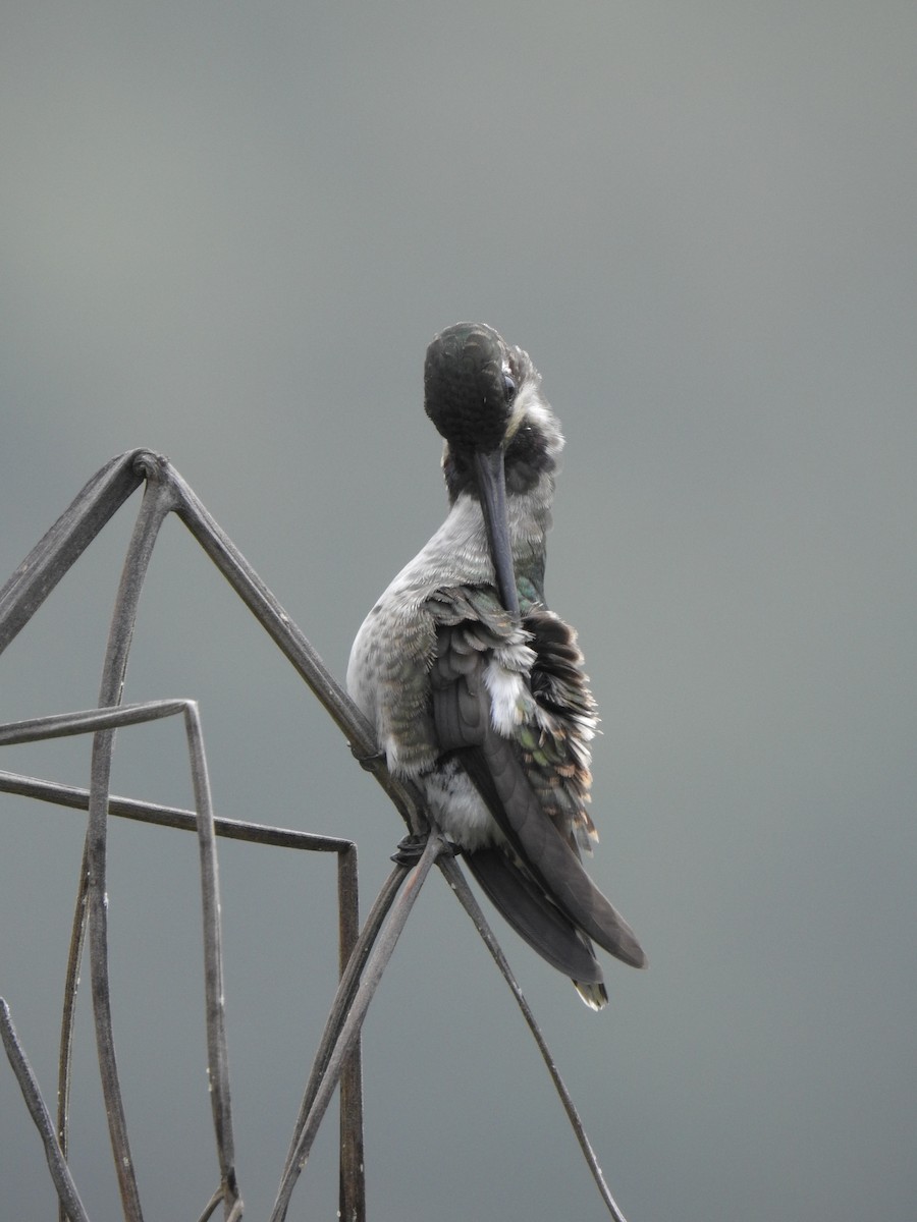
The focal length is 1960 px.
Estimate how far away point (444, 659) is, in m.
0.271
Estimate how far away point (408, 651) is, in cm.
27.1
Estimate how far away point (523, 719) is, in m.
0.270
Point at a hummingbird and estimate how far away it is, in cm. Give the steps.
Location: (494, 665)
Edge pixels: (450, 328), (592, 1007)
Span in the image = sqrt((592 - 450)^2 + (1007 - 328)^2) = 694 px
Physical span ≈ 9.7 cm
Depth = focal length * physical span / span in the image = 1960 * 9.7 / 694 = 27.4 cm
